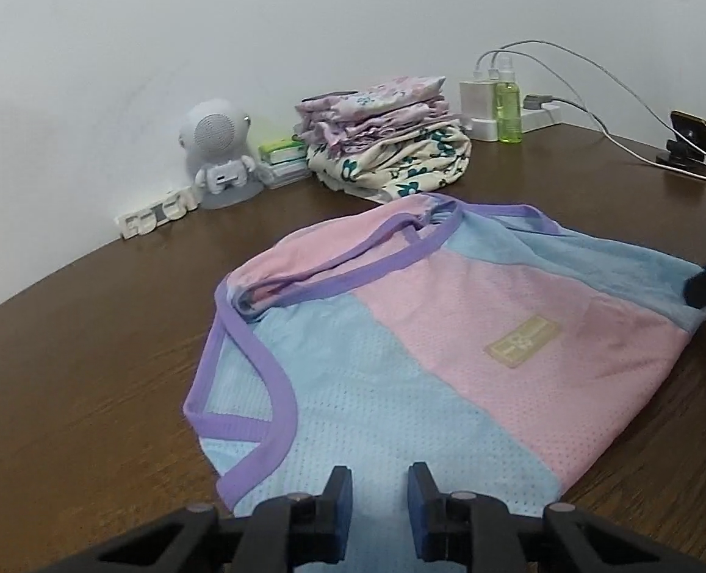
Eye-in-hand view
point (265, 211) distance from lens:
48.4 cm
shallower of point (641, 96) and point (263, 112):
Point (263, 112)
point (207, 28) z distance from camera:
50.3 cm
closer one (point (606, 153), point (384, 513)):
Point (384, 513)
